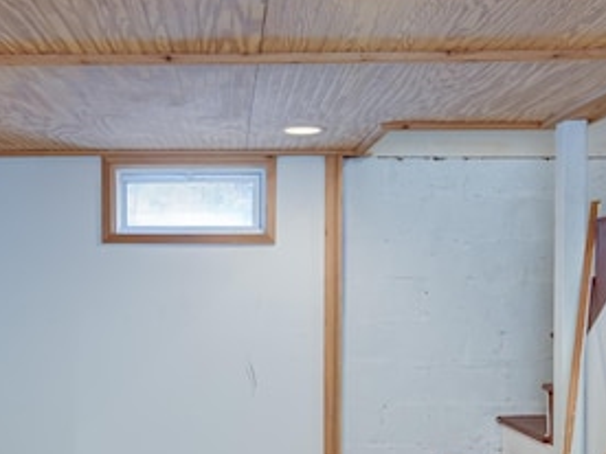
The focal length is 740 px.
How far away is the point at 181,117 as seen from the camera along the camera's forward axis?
10.2 ft

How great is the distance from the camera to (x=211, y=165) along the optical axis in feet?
12.9

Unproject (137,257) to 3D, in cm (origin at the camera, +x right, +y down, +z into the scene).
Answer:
(-88, 16, 384)

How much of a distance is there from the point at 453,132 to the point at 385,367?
1.24 m

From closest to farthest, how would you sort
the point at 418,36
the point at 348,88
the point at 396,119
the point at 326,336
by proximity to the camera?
the point at 418,36, the point at 348,88, the point at 396,119, the point at 326,336

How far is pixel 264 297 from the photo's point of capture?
153 inches

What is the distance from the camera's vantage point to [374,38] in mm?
2203

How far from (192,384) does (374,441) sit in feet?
3.31

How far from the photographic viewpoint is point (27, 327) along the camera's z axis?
147 inches

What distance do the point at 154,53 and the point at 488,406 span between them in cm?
267

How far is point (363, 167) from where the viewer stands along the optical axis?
4.01 metres

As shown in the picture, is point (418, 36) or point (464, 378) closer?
point (418, 36)

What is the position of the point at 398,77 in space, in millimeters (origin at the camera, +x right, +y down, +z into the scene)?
(305, -486, 2578)

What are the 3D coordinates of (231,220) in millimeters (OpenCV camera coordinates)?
(-392, -29, 3979)

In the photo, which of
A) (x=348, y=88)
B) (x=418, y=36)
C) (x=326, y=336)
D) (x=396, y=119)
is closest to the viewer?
(x=418, y=36)

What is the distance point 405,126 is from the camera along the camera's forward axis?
10.9 ft

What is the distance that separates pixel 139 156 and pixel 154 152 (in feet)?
0.29

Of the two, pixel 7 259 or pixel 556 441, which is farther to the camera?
pixel 7 259

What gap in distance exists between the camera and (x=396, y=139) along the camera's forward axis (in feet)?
12.9

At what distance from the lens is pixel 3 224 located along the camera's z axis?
3.77m

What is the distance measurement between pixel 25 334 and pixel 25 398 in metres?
0.34

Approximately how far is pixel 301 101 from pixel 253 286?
131 cm

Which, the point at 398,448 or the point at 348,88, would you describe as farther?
the point at 398,448
